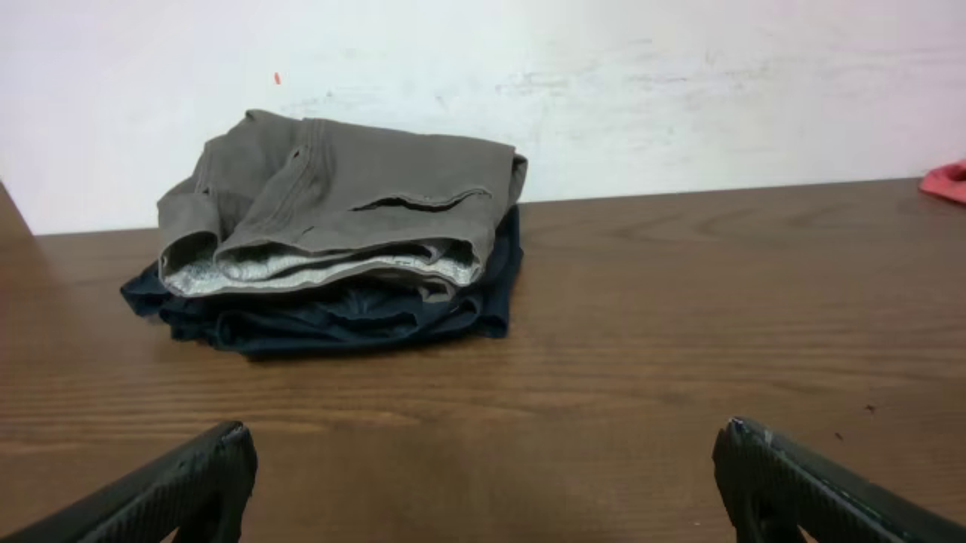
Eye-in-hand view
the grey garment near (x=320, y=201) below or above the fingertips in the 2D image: Above.
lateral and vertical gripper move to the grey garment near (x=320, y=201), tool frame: Left by 144 millimetres; down by 59 millimetres.
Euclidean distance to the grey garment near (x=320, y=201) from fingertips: 370 millimetres.
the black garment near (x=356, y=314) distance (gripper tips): 271 millimetres.
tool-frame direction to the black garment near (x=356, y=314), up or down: Down.
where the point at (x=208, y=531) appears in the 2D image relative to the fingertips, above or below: Below.
